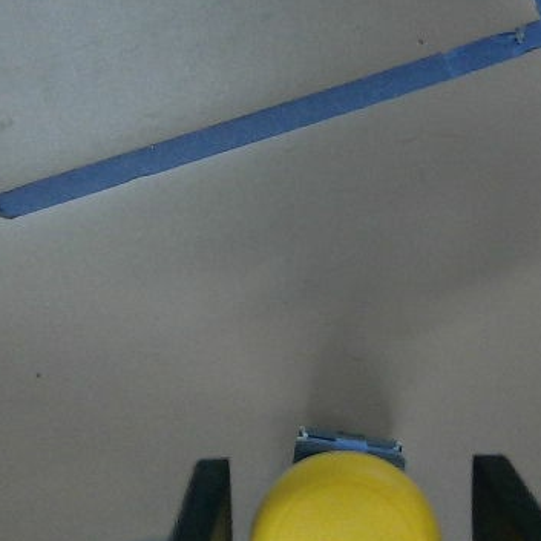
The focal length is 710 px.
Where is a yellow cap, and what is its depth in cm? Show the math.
Position in the image: (347, 538)
Edges: (253, 530), (437, 530)
Apparent span = 437 - 253 = 184 px
True span: about 3.7 cm
Depth = focal length * true span / apparent span = 710 * 3.7 / 184 = 14.3 cm
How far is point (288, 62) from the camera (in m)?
0.243
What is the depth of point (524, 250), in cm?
22.5
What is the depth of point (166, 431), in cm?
22.2
